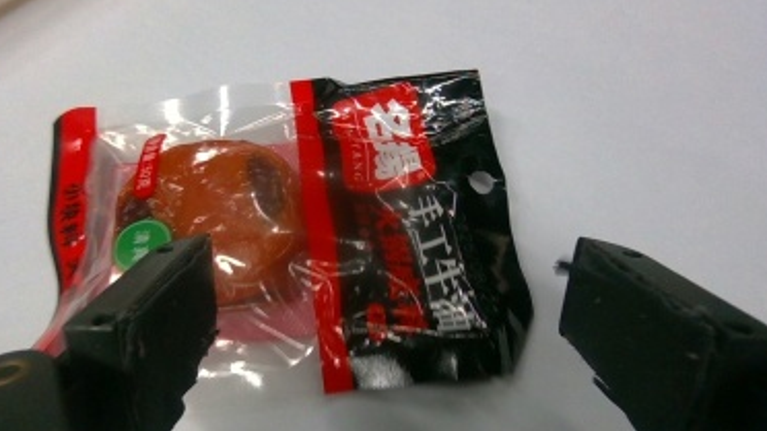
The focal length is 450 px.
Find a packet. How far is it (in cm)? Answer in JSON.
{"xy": [337, 178], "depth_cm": 14.9}
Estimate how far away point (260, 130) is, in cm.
15.9
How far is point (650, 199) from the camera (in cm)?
15.3
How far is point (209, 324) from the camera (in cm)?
9.3
